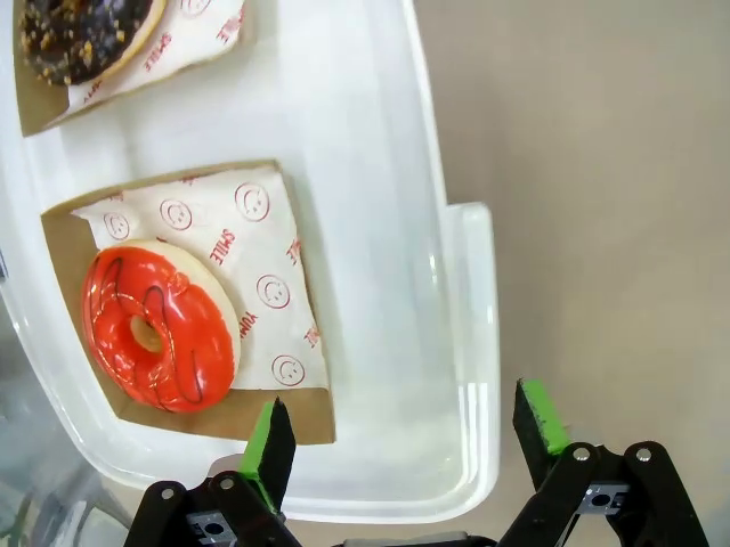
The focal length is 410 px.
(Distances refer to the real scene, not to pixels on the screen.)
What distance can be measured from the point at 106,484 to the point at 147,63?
0.351 metres

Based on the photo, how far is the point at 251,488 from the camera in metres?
0.093

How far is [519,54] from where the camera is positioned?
0.473 ft

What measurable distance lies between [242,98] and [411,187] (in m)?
0.082

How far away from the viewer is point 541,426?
0.107 metres

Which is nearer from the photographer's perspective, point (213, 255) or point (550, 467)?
point (550, 467)

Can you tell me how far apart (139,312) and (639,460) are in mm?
198

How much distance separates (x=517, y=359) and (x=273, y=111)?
163 mm

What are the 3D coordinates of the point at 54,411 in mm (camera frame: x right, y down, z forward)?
(-243, 105, 249)

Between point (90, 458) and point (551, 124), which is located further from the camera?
point (90, 458)

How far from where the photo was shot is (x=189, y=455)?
0.248 m

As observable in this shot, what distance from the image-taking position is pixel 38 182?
7.62 inches

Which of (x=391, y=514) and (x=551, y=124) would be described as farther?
(x=391, y=514)

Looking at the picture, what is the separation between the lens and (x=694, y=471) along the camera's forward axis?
0.687ft

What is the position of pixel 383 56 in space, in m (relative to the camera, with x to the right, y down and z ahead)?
(0.008, -0.087, 0.145)

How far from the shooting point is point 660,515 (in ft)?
0.204

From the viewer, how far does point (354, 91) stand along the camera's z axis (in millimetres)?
154

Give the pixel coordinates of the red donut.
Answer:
[161,328]
